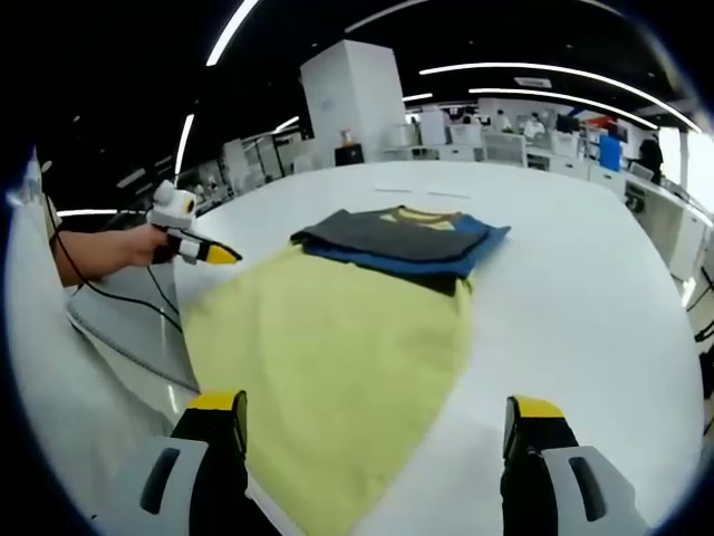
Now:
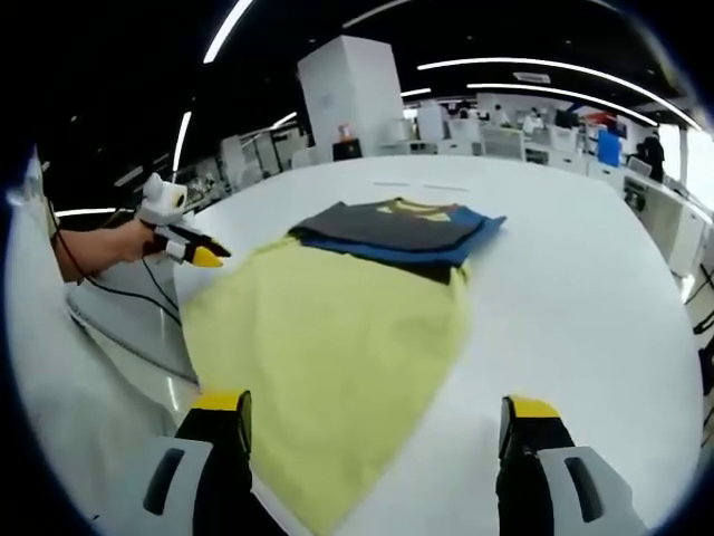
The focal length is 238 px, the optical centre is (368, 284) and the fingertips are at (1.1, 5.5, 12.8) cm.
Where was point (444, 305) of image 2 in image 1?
[449, 317]
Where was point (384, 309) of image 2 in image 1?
[389, 321]
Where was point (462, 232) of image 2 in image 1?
[467, 243]
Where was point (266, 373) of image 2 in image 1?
[269, 381]
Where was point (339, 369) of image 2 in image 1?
[344, 379]
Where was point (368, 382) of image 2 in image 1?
[373, 393]
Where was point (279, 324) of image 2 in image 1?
[283, 333]
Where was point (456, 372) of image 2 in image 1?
[462, 383]
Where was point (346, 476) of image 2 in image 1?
[350, 488]
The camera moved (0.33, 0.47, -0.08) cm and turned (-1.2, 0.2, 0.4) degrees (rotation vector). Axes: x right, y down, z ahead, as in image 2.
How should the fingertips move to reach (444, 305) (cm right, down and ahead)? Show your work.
In image 1: (449, 317)
Lens distortion: small
With the camera's turn undone = (449, 317) rotated by (1.2, -0.2, -0.4) degrees = (448, 311)
Shift in y = 311 - 305 = 6 px, too small to triangulate
Depth by eye: about 18.6 cm
Right of the camera: about 6.2 cm
Down from the camera: about 1.7 cm
Offset = (right, down, depth) - fingertips = (6.2, 1.7, 18.6) - (1.1, 5.5, 12.8) = (5.1, -3.8, 5.8) cm
Would closing now pinch that exact spot? no
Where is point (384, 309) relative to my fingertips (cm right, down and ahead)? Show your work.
In image 1: (389, 321)
Lens distortion: small
With the camera's turn undone = (389, 321) rotated by (1.2, -0.2, -0.4) degrees = (388, 316)
Shift in y = 316 - 309 = 7 px, too small to triangulate
Depth by eye: about 20.0 cm
Right of the camera = (x - centre x) * depth / focal length = (384 - 368) * 20.0 / 238 = 1.3 cm
Down from the camera = (y - centre y) * depth / focal length = (309 - 284) * 20.0 / 238 = 2.1 cm
Offset = (right, down, depth) - fingertips = (1.3, 2.1, 20.0) - (1.1, 5.5, 12.8) = (0.2, -3.4, 7.2) cm
Would closing now pinch that exact spot? no
